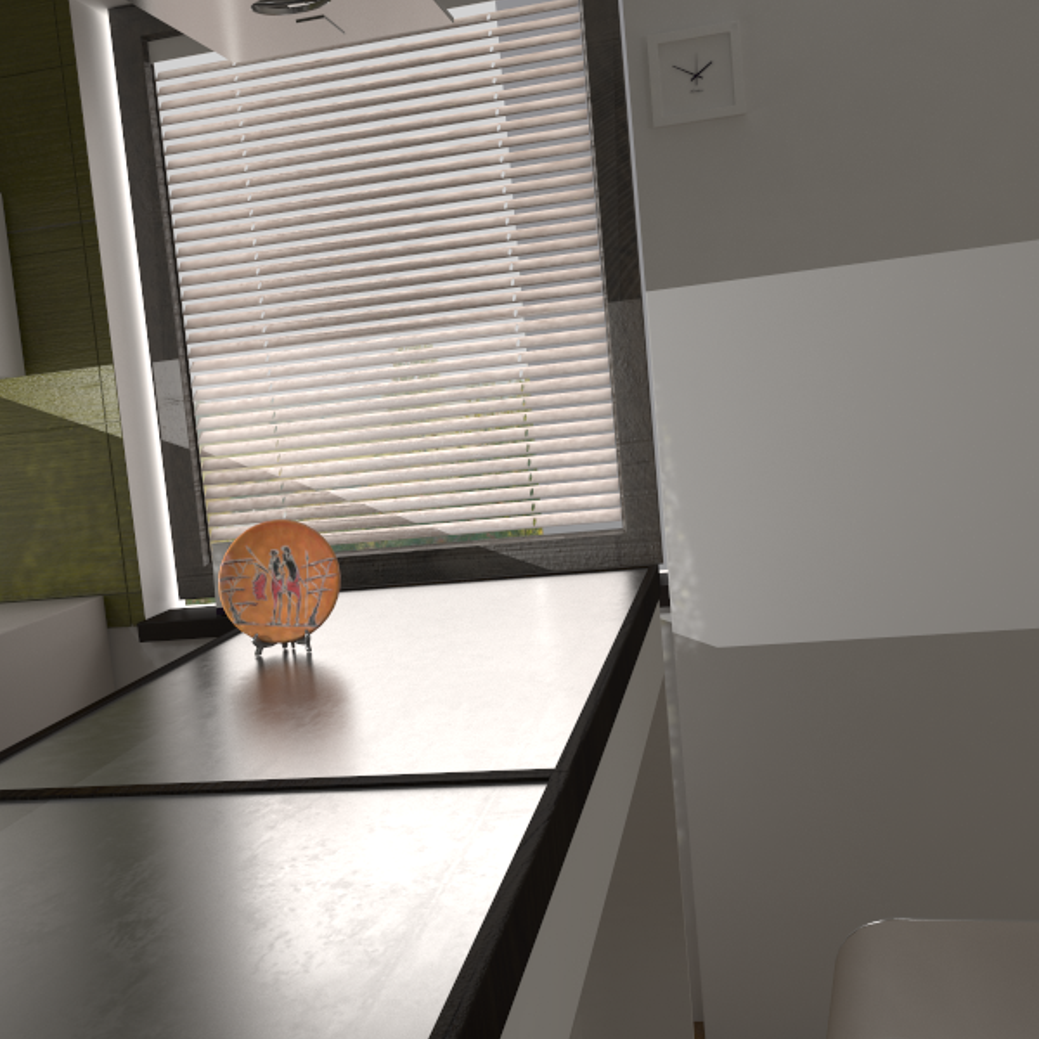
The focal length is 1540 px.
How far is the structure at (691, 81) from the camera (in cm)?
309.0
